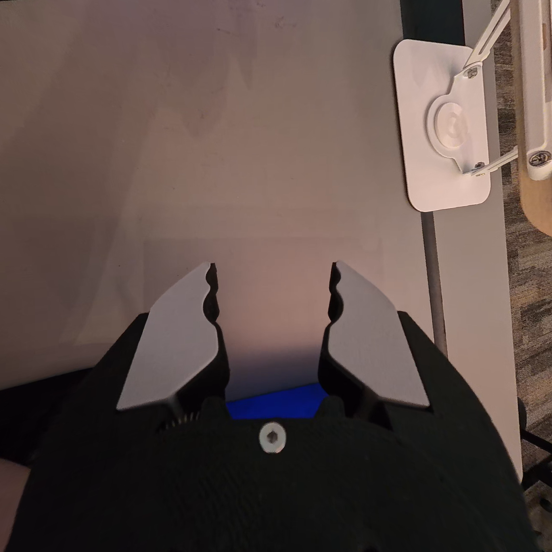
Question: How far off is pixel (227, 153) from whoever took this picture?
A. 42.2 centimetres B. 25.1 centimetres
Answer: B.

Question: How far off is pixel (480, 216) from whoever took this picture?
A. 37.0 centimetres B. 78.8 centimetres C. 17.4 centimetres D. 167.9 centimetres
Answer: A.

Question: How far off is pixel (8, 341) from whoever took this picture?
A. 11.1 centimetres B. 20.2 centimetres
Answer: B.

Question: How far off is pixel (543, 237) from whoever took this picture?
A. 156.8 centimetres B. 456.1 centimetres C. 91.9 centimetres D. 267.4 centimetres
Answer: A.

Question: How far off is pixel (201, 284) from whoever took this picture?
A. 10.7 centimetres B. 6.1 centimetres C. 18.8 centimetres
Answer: A.

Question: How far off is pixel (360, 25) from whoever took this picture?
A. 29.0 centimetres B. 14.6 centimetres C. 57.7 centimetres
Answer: A.

